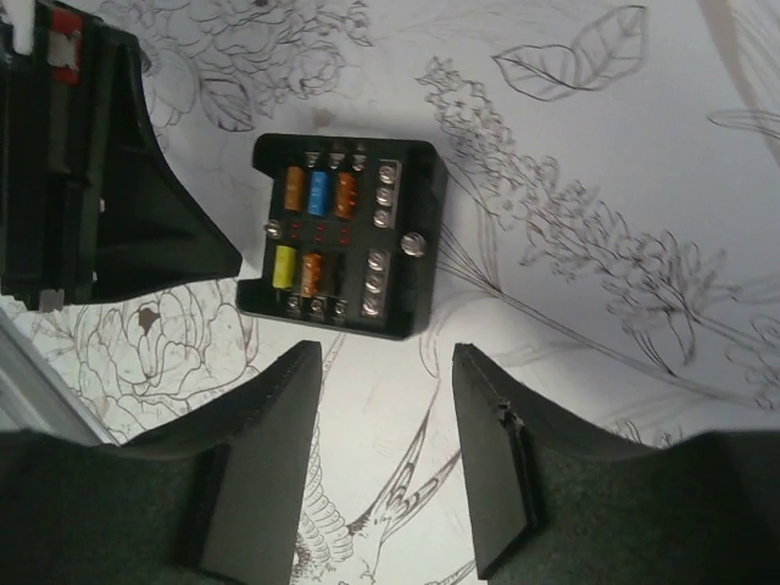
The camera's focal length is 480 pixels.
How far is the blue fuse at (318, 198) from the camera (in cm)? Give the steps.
Physical size: about 1.9 cm
Edges: (317, 214), (322, 172)
Apparent size = sqrt((322 - 317)^2 + (214 - 172)^2) = 42 px
Depth = focal length * physical size / apparent size = 480 * 1.9 / 42 = 21.7 cm
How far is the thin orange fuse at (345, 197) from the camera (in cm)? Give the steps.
Physical size: about 2.0 cm
Edges: (345, 172), (345, 218)
Apparent size = 218 - 172 = 46 px
Depth = focal length * physical size / apparent size = 480 * 2.0 / 46 = 20.9 cm
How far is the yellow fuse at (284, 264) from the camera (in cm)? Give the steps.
Physical size: about 1.9 cm
Edges: (282, 287), (287, 246)
Apparent size = sqrt((287 - 282)^2 + (287 - 246)^2) = 41 px
Depth = focal length * physical size / apparent size = 480 * 1.9 / 41 = 22.2 cm
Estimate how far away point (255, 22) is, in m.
0.26
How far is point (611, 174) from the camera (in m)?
0.21
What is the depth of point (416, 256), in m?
0.21
